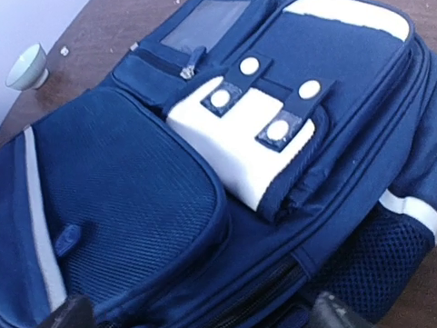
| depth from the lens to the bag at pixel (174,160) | 18.2 cm. |
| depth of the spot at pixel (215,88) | 22.5 cm. |
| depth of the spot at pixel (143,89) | 27.3 cm. |
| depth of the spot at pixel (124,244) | 14.9 cm. |
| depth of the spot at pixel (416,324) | 16.8 cm. |
